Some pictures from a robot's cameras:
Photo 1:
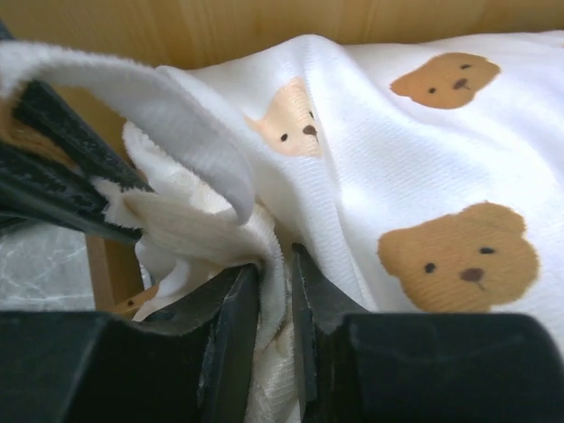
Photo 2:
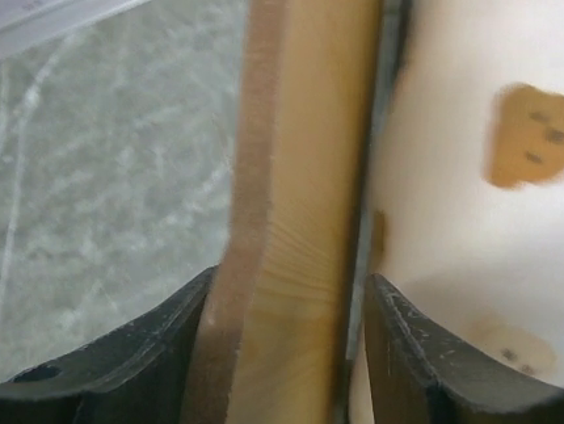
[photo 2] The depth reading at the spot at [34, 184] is 42.3 centimetres.
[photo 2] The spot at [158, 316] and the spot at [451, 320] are 11.4 centimetres apart.
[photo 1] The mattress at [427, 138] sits 11.0 centimetres from the camera.
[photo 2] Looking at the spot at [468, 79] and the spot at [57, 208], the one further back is the spot at [57, 208].
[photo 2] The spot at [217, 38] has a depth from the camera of 40.7 centimetres.
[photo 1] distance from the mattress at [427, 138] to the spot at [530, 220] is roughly 3.7 centimetres
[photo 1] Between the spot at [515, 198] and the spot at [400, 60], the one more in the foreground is the spot at [515, 198].
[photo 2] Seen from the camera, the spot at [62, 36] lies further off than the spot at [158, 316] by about 33.7 centimetres.
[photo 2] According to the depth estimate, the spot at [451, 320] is 17.8 centimetres from the camera.
